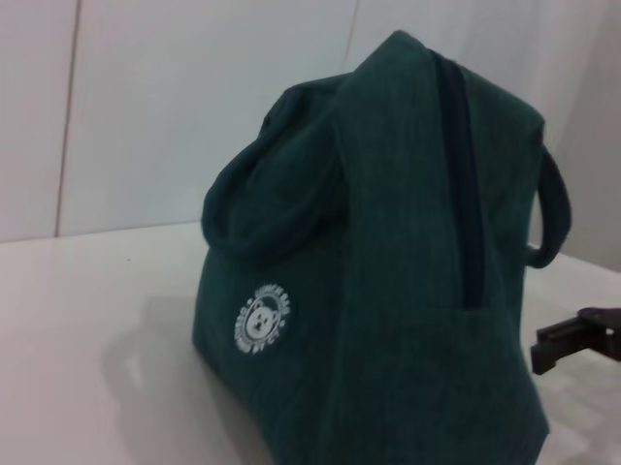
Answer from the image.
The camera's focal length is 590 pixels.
Which is farther out, the spot at [385, 213] or the spot at [618, 438]? Answer in a sentence.

Checking the spot at [385, 213] against the spot at [618, 438], the farther from the camera turns out to be the spot at [618, 438].

From this vantage point, how far off is the spot at [238, 122]? Answer in a sentence.

The distance between the lens and the spot at [238, 122] is 651mm.

Checking: how far is the spot at [178, 138] from my camera right now? Answer in a sentence.

Seen from the camera, the spot at [178, 138] lies at a depth of 596mm.

Say which is nearer to the lens: the spot at [180, 223] or the spot at [137, 299]. Answer in a sentence.

Between the spot at [180, 223] and the spot at [137, 299], the lens is nearest to the spot at [137, 299].

